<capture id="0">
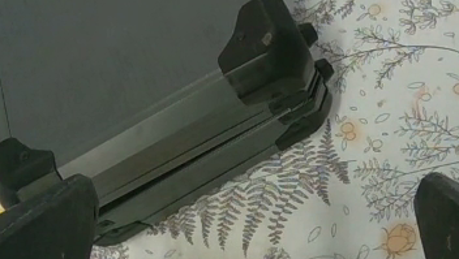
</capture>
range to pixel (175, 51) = 34.0 cm
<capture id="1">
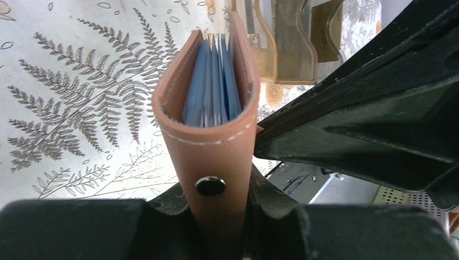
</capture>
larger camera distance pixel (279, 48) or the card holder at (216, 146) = pixel (279, 48)
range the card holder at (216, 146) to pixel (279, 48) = 29.7 cm
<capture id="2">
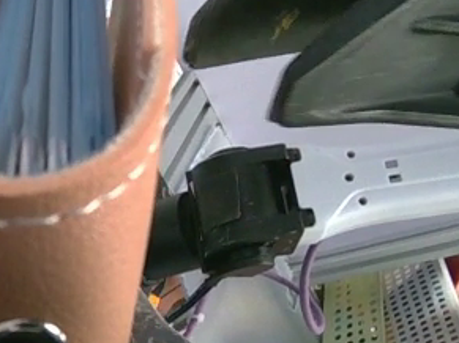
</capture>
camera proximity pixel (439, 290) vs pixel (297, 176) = pixel (297, 176)
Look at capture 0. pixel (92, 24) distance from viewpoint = 37.5 cm
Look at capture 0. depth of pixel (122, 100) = 34.0 cm
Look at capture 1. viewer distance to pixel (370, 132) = 9.5 cm
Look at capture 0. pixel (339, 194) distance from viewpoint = 37.4 cm
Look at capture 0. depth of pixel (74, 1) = 39.0 cm
